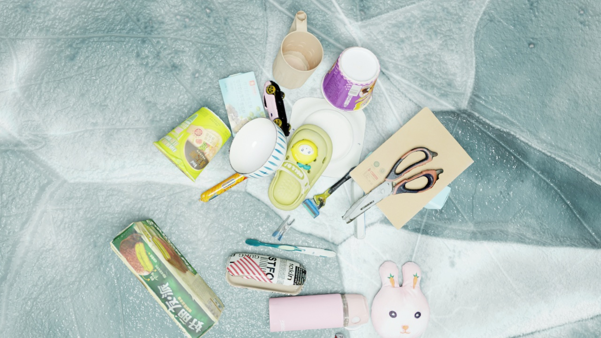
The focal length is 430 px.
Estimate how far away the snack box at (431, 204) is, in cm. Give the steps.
Opposite edges: (366, 157), (449, 194)
True size ≈ 18.8 cm
Apparent size = √((449 - 366)² + (194 - 157)²) = 91 px
Depth = focal length × true size / apparent size = 430 × 18.8 / 91 = 88.8 cm
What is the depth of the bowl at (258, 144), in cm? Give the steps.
Opposite edges: (258, 117), (258, 177)
True size ≈ 11.3 cm
Apparent size = 177 - 117 = 60 px
Depth = focal length × true size / apparent size = 430 × 11.3 / 60 = 81.0 cm
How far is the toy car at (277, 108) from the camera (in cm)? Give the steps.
Opposite edges: (275, 82), (285, 135)
True size ≈ 11.2 cm
Apparent size = √((285 - 275)² + (135 - 82)²) = 54 px
Depth = focal length × true size / apparent size = 430 × 11.2 / 54 = 89.2 cm
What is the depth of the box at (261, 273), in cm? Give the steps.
Opposite edges: (226, 267), (306, 278)
True size ≈ 16.4 cm
Apparent size = √((306 - 226)² + (278 - 267)²) = 81 px
Depth = focal length × true size / apparent size = 430 × 16.4 / 81 = 87.1 cm
